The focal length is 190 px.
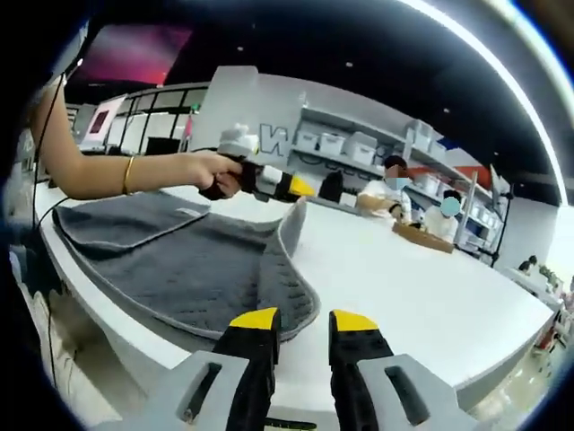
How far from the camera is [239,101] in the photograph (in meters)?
2.47

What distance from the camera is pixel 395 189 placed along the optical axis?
4.762ft

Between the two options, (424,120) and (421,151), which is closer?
(421,151)

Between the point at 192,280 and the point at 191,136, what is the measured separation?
319.1 centimetres

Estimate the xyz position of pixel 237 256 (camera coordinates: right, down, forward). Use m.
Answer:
(-0.085, 0.044, 0.254)

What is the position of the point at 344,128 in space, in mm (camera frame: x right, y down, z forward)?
(690, -1425, 2508)

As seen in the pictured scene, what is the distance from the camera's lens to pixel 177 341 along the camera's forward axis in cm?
9.7

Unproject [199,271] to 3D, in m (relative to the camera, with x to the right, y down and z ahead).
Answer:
(-0.110, 0.052, 0.188)

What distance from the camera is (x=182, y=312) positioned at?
12.2cm

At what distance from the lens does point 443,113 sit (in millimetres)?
2010

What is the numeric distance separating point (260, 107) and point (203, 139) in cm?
106.1

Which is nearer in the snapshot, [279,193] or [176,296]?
[176,296]

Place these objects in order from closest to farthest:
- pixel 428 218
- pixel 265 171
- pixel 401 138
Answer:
pixel 265 171
pixel 428 218
pixel 401 138

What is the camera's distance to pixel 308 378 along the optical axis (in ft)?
0.34

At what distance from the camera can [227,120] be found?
8.300 ft

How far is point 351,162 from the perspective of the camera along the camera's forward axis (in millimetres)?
2174

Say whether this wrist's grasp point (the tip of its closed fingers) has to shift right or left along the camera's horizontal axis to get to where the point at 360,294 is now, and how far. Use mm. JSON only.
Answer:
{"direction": "right", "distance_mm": 75}

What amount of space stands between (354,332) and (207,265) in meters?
0.19

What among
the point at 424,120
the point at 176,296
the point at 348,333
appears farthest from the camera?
the point at 424,120

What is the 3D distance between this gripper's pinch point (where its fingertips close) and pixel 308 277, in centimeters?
13.5

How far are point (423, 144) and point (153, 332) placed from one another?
3.07 metres

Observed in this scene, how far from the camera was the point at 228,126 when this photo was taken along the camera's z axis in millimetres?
2562

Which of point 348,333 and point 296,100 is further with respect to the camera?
point 296,100

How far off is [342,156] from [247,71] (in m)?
2.20

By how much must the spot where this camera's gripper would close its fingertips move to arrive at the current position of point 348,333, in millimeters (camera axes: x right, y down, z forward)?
(12, -4, -50)

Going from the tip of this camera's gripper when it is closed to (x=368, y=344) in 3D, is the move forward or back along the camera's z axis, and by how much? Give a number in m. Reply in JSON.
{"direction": "back", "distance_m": 0.061}

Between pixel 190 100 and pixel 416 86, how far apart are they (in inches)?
163.69
